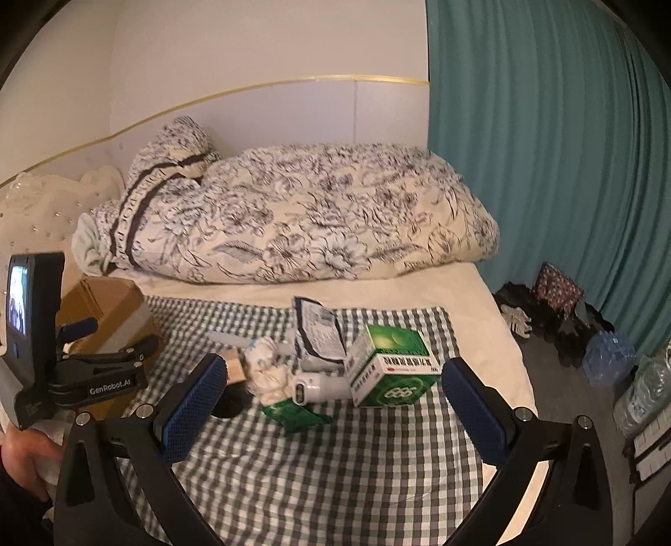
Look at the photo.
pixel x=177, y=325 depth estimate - 0.47 meters
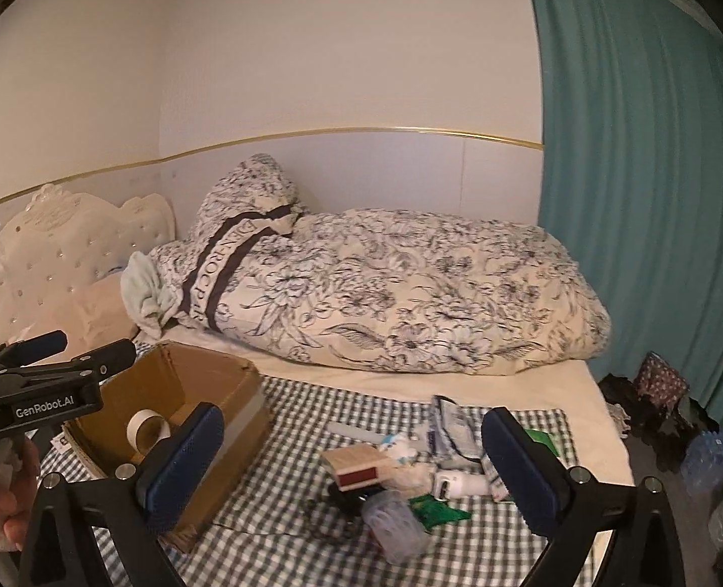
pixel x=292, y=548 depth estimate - 0.29 meters
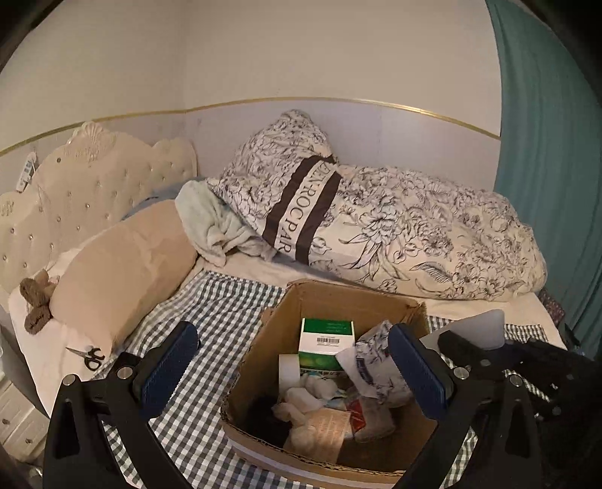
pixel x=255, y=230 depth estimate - 0.62 meters
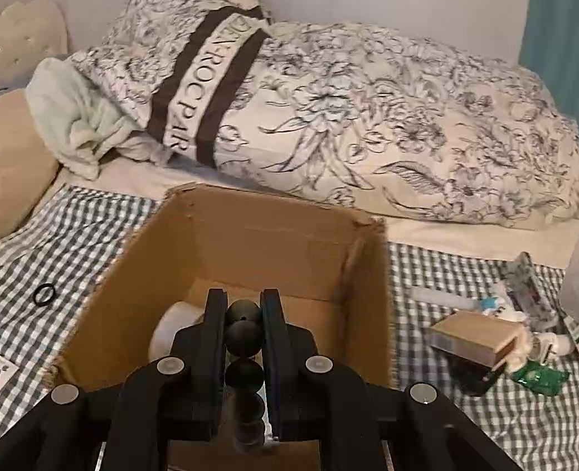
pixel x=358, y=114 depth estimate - 0.56 meters
